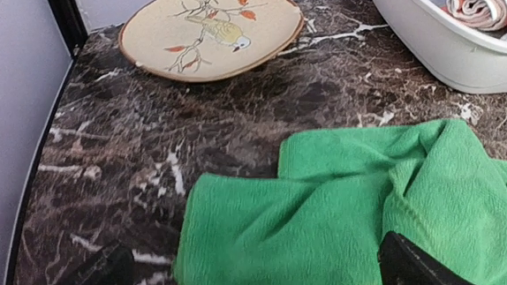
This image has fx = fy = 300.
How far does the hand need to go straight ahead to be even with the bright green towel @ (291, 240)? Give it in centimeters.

About 4 cm

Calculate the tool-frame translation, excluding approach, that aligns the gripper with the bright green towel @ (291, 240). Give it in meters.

Right 0.02 m; down 0.04 m

